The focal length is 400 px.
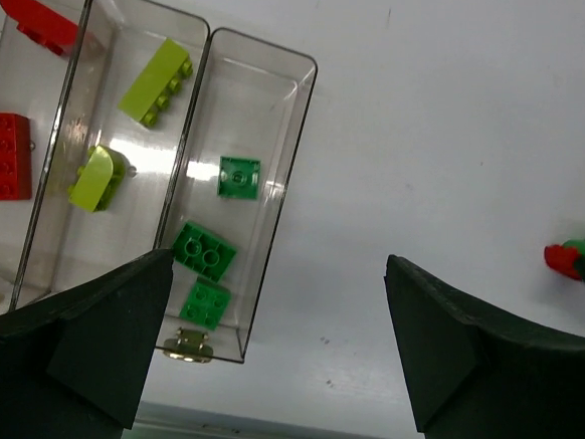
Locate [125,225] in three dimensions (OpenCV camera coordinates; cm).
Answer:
(-13.7, 0.5, 32.1)

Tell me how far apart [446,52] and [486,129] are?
0.267ft

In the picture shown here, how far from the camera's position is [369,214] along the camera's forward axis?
0.359 m

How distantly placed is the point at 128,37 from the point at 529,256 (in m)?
0.418

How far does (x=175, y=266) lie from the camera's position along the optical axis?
0.330 metres

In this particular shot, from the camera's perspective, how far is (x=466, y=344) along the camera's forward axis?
8.0cm

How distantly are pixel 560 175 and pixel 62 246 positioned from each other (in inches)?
18.27

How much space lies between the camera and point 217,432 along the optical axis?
353mm

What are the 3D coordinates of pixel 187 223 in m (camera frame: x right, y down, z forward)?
(-0.082, 0.003, 0.308)

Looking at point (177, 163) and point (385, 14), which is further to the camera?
point (385, 14)

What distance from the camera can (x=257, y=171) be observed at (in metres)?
0.319

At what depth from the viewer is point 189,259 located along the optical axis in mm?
314

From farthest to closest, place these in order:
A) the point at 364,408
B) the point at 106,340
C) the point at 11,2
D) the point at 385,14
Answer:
the point at 364,408, the point at 385,14, the point at 11,2, the point at 106,340

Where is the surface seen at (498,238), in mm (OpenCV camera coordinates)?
(201, 19, 384)

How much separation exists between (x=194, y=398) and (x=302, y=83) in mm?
288

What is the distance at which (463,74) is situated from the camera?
0.366m

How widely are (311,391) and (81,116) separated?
30.3cm

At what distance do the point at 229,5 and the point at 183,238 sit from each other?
7.73 inches

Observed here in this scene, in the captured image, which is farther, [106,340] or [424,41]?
[424,41]

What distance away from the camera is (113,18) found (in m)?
0.294

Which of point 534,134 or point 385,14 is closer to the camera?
point 385,14

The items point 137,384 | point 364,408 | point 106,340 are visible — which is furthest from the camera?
point 364,408

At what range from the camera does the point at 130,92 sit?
28.3cm
